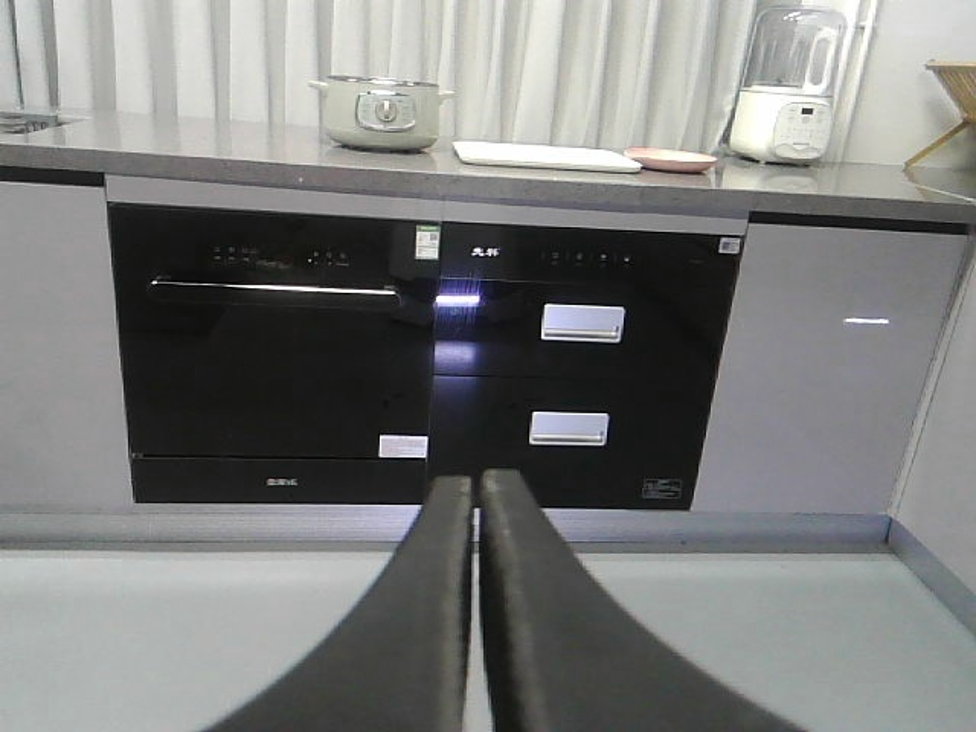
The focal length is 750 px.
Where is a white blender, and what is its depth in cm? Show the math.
Position in the image: (787, 83)
Opposite edges: (743, 76), (835, 92)
Apparent span = √((835 - 743)² + (92 - 76)²) = 93 px
Actual span ≈ 22.0 cm
Distance = focal length · actual span / apparent span = 750 · 22.0 / 93 = 177.4 cm
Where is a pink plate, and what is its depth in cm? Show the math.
Position in the image: (670, 157)
Opposite edges: (625, 156), (714, 165)
Apparent span = √((714 - 625)² + (165 - 156)²) = 89 px
Actual span ≈ 18.6 cm
Distance = focal length · actual span / apparent span = 750 · 18.6 / 89 = 156.7 cm
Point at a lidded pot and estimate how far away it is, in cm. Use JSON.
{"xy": [383, 112], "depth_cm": 148.0}
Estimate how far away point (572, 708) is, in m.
0.06
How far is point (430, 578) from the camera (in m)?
0.08
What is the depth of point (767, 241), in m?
1.46
